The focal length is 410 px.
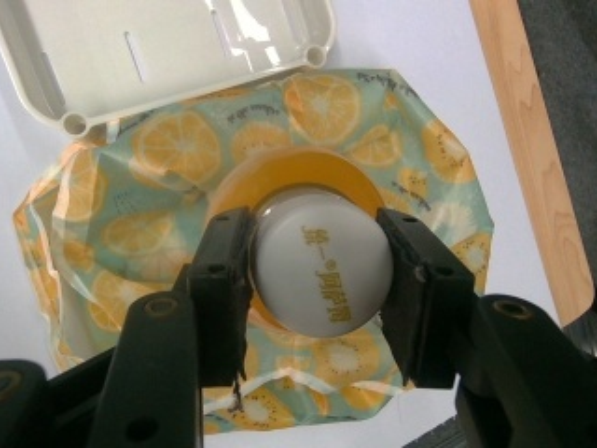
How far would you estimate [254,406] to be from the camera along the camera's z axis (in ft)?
0.819

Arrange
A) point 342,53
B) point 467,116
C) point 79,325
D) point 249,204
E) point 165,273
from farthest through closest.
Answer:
point 467,116, point 342,53, point 165,273, point 79,325, point 249,204

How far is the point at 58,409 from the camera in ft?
0.202

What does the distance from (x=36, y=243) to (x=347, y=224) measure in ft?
0.799

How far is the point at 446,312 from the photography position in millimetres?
80

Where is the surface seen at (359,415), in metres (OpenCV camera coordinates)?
(0.042, 0.134, 0.287)

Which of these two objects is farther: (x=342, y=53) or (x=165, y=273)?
(x=342, y=53)

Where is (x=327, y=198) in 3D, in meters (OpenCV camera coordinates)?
(0.006, -0.006, 0.094)

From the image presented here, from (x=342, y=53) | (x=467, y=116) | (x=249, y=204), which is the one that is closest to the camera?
(x=249, y=204)

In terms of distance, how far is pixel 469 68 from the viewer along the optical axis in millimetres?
364

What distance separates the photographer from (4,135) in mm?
251

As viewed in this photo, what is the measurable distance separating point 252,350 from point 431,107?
25.2cm

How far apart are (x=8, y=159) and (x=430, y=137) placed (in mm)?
276

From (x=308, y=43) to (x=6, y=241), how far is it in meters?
0.254

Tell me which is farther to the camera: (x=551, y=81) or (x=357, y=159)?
(x=551, y=81)

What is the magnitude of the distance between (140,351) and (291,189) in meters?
0.071

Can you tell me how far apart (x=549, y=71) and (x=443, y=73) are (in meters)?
1.036

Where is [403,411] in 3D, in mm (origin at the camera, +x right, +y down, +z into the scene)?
(92, 165, 362)

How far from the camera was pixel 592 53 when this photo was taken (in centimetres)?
121.3

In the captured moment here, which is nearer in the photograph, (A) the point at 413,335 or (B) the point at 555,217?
(A) the point at 413,335

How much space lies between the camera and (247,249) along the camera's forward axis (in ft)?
0.307

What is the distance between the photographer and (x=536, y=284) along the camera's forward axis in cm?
40.1

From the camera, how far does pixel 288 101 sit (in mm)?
252
